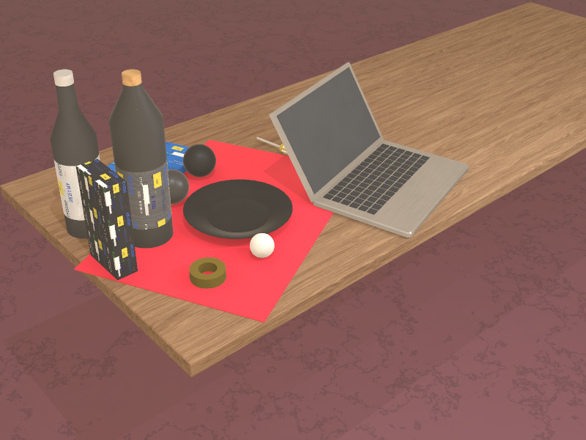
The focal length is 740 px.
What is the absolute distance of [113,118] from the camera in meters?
1.197

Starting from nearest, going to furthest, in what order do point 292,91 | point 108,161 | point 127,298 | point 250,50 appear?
1. point 127,298
2. point 108,161
3. point 292,91
4. point 250,50

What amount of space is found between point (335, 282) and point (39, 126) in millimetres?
2337

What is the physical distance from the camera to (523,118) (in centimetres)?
177.9

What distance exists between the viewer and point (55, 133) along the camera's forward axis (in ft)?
4.061

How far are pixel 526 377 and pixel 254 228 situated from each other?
1.054 metres

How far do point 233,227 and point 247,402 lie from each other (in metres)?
0.733

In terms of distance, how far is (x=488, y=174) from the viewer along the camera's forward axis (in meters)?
1.553

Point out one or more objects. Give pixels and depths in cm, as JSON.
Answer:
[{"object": "box", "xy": [108, 218], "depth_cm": 116.9}]

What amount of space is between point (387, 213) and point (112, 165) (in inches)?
22.38

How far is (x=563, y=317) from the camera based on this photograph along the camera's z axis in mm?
2237

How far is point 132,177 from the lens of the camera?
1.234 meters

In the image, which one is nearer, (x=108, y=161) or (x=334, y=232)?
(x=334, y=232)

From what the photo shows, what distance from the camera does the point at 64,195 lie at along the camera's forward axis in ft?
4.244

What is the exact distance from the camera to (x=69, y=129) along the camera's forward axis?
1228 millimetres

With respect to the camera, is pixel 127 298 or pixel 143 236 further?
pixel 143 236

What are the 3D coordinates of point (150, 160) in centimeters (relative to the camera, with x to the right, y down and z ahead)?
(-23.5, -9.7, 122.4)

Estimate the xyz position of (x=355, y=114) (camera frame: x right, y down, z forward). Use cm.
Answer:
(13.3, -22.4, 158.3)
